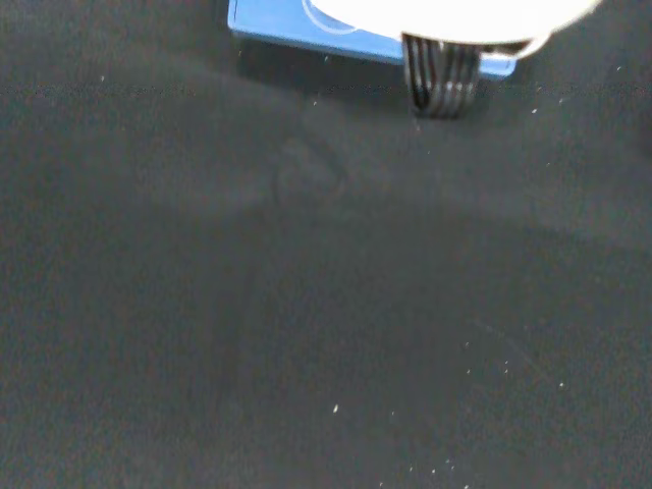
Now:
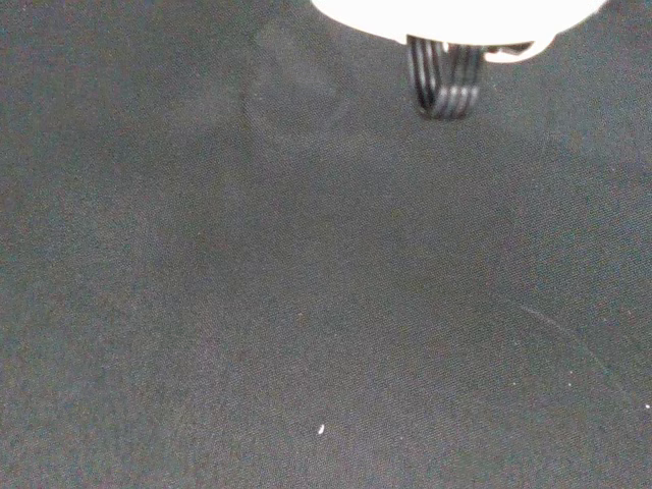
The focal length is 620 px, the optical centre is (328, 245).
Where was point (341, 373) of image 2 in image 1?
[350, 369]
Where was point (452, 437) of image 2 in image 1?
[430, 412]
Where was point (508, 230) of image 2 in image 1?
[457, 268]
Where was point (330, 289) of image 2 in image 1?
[339, 311]
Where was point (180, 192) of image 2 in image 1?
[233, 248]
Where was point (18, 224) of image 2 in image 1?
[120, 274]
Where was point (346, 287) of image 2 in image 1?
[350, 310]
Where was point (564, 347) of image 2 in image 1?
[501, 345]
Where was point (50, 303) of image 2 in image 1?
[142, 328]
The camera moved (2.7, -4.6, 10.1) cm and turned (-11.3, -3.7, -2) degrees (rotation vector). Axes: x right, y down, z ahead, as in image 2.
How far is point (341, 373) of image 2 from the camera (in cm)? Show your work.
In image 1: (350, 369)
Lens distortion: small
Corrected for the turn = (350, 369) rotated by (11.3, 3.7, 2) degrees = (387, 247)
Parallax in y = 247 - 373 = -126 px
Pixels from centre = 247 - 245 = 2 px
Depth = (focal length · move down - pixels from centre · move ahead) / parallax = (620 · (-4.6) - 2 · 10.1) / (-126) = (-2852 - 20.2) / (-126) = -2872.2 / (-126) = 22.8 cm
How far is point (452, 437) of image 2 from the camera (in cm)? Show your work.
In image 1: (430, 412)
Lens distortion: small
Corrected for the turn = (430, 412) rotated by (11.3, 3.7, 2) degrees = (464, 291)
Parallax in y = 291 - 437 = -146 px
Pixels from centre = 291 - 245 = 46 px
Depth = (focal length · move down - pixels from centre · move ahead) / parallax = (620 · (-4.6) - 46 · 10.1) / (-146) = (-2852 - 464.6) / (-146) = -3316.6 / (-146) = 22.7 cm
